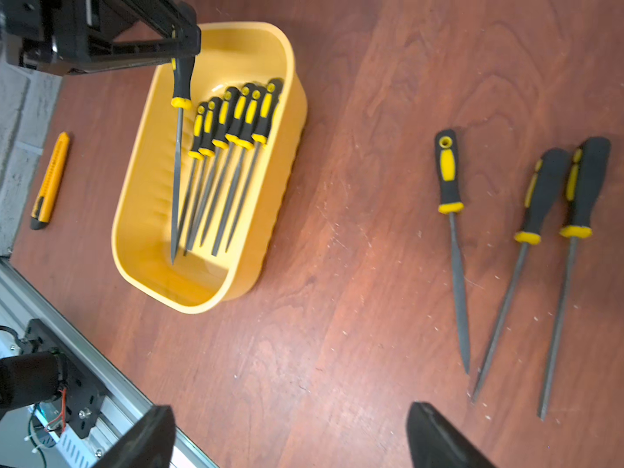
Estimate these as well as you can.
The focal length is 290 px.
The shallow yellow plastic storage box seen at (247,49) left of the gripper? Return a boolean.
true
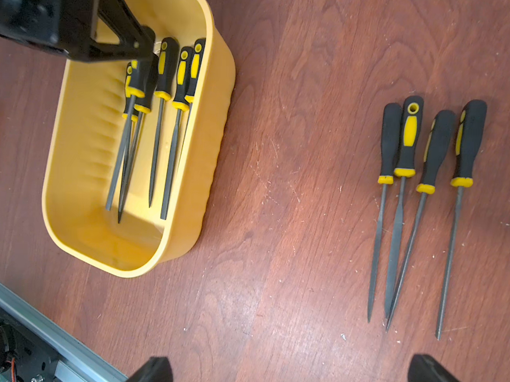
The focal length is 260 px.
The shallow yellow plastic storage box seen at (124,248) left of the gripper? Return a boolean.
true
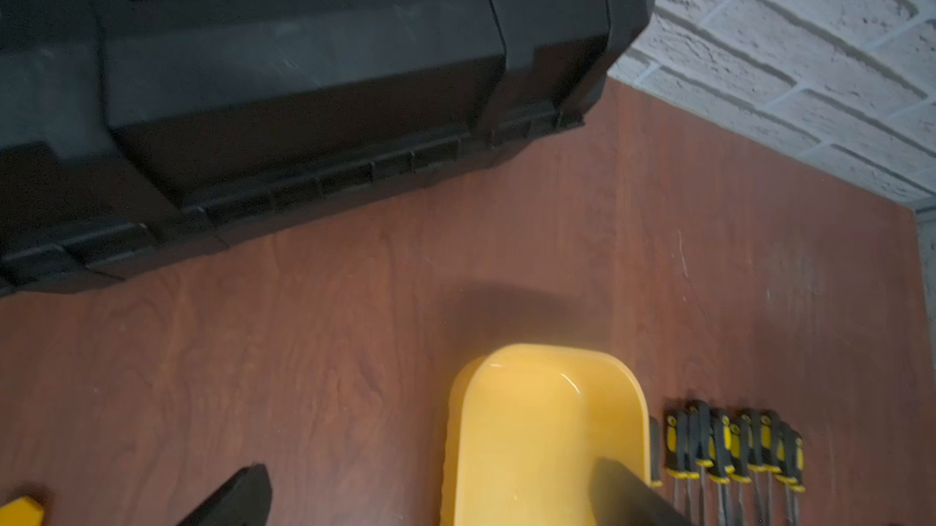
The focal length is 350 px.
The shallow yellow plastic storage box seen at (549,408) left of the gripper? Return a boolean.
false
